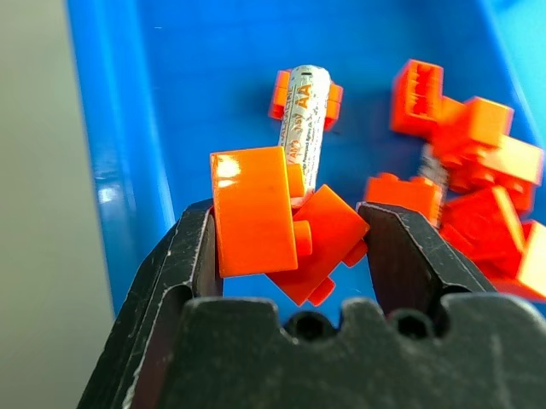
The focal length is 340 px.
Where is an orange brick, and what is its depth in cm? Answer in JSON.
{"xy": [418, 195], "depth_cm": 14.4}
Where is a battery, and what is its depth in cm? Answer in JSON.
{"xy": [302, 128], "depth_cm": 14.0}
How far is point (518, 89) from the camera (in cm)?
17.3
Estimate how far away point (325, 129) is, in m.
0.169
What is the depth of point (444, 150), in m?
0.155
